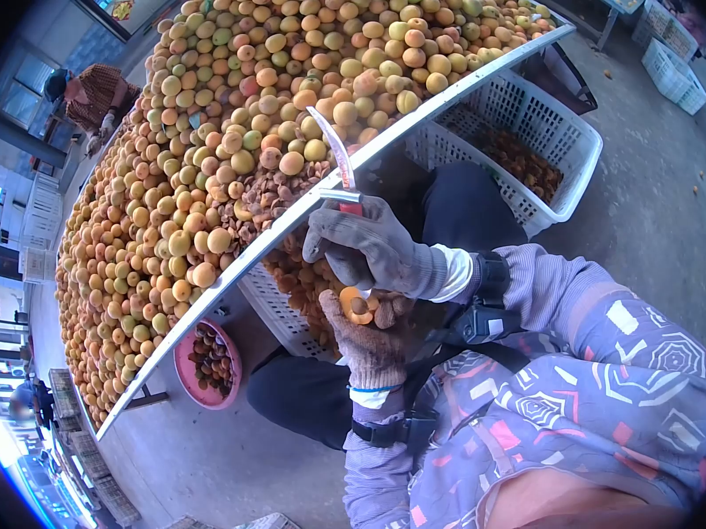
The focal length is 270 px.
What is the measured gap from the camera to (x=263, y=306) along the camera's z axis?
0.63 metres

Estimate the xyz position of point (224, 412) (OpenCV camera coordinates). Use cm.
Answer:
(-52.3, 60.1, 89.2)

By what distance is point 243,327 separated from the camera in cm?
95.4

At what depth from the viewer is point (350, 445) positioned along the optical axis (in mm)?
294

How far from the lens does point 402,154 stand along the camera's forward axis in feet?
2.70

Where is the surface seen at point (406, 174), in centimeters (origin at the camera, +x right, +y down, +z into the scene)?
(17.5, -29.5, 84.9)

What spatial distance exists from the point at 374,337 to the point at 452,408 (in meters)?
0.14

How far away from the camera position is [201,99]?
1.465 ft

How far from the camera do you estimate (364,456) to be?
0.917 ft

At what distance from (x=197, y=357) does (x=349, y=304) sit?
0.90 meters

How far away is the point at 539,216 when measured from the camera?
1.747ft

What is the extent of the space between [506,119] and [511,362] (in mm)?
808

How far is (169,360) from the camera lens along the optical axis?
35.11 inches

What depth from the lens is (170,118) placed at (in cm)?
44.8

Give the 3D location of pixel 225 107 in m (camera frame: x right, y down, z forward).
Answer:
(-0.279, -0.336, 0.467)
